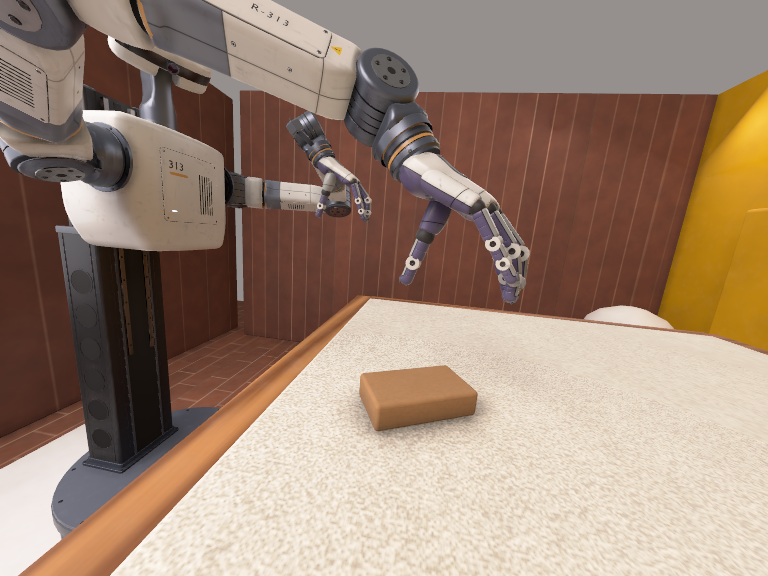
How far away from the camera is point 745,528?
23.7 centimetres

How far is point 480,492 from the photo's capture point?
251mm

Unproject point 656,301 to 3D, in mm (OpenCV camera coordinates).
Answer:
(1882, 93, 1893)

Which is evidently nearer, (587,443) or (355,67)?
(355,67)

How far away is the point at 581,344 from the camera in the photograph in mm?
671

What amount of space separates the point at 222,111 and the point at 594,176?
2.749 m

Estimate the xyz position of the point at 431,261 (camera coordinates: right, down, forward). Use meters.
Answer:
(0.360, -0.201, 2.075)

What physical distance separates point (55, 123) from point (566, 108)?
2347 millimetres

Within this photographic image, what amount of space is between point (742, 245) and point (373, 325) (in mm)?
1897

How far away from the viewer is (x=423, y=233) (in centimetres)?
32.0

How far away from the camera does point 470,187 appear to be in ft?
0.863

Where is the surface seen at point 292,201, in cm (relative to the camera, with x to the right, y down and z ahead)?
(-30.6, -28.9, 91.6)

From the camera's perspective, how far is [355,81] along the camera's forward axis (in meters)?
0.279

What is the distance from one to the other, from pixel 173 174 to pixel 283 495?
2.274 ft

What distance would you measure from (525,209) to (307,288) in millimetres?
1748

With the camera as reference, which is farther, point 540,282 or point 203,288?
point 203,288

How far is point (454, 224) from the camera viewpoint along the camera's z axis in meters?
2.004

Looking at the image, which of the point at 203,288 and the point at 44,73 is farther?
the point at 203,288

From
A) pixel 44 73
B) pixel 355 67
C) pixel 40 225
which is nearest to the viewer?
pixel 355 67

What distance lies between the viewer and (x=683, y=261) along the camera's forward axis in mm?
1758

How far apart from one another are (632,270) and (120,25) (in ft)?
8.340

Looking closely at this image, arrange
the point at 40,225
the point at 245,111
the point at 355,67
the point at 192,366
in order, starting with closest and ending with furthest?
1. the point at 355,67
2. the point at 40,225
3. the point at 192,366
4. the point at 245,111

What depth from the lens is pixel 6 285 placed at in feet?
3.667
